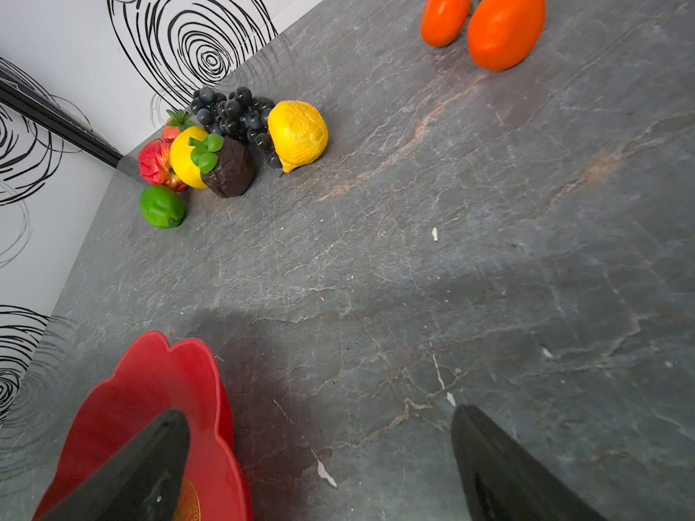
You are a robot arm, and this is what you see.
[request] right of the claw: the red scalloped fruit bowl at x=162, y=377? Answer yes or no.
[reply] no
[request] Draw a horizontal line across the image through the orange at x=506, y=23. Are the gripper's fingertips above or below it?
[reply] below
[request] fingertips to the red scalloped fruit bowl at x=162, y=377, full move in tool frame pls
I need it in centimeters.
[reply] left: 13.1 / down: 12.0 / forward: 12.4
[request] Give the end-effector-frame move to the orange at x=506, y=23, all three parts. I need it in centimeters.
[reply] right: 11.6 / up: 12.0 / forward: 15.7
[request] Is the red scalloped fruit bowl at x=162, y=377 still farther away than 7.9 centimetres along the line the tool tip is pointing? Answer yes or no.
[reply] yes
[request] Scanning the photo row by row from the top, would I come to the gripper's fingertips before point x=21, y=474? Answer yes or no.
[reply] yes
